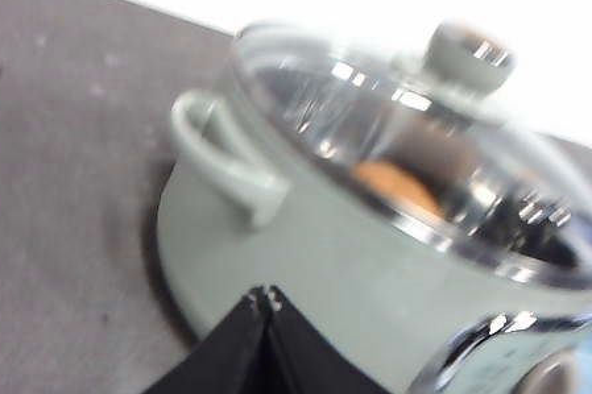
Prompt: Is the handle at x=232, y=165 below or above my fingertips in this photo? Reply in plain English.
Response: In the photo, the handle at x=232, y=165 is above the fingertips.

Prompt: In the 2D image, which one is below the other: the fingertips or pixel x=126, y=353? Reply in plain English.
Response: Pixel x=126, y=353 appears below the fingertips in the 2D image.

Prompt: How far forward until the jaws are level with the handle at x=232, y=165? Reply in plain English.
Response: Estimated 122 millimetres.

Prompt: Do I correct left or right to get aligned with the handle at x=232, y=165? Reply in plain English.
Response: left

